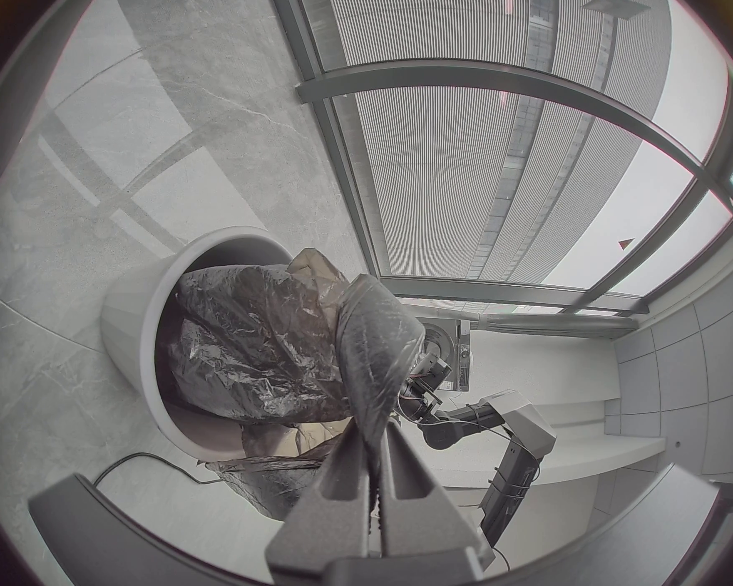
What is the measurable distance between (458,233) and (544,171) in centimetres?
57.2

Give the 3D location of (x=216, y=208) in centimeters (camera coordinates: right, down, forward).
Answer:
(-29.1, -16.6, 35.6)

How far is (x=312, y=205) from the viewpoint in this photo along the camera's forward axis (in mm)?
717

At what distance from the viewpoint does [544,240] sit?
1061 mm

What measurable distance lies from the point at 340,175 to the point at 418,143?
1.145 ft

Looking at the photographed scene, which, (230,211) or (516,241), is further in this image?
(516,241)

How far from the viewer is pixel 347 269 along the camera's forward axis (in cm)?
112.7

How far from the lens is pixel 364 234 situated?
121.3 centimetres

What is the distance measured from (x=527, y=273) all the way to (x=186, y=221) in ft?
6.166

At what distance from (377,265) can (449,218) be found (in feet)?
2.176

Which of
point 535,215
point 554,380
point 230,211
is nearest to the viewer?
point 230,211

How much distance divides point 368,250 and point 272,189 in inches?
34.94

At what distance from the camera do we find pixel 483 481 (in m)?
1.083

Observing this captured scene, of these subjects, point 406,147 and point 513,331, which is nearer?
point 406,147

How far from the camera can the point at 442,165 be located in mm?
821

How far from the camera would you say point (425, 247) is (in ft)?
4.462

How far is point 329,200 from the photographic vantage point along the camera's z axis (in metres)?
0.839

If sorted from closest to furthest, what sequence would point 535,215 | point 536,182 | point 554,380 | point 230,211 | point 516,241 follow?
point 230,211, point 536,182, point 535,215, point 516,241, point 554,380

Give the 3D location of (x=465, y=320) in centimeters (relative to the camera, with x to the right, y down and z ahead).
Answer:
(79.4, 21.2, 161.8)

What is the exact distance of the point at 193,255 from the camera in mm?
117

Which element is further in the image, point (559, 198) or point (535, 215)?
point (535, 215)

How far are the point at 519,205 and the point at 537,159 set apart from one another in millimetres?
272

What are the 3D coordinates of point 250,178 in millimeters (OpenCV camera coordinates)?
(-265, -265, 428)
